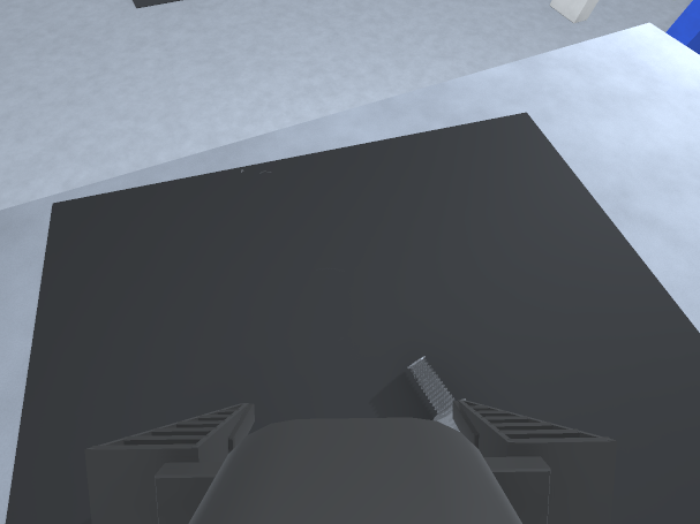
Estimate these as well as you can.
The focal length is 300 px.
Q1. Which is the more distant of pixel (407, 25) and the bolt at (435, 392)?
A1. pixel (407, 25)

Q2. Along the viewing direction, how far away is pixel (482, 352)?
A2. 17.4 centimeters

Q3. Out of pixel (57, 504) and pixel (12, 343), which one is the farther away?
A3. pixel (12, 343)

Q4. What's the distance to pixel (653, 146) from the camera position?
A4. 25.1 centimeters

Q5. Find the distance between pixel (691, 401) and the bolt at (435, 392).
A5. 14.7 centimeters

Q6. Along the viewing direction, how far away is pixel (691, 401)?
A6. 16.3 centimeters

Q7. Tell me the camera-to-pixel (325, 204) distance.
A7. 21.9 centimeters

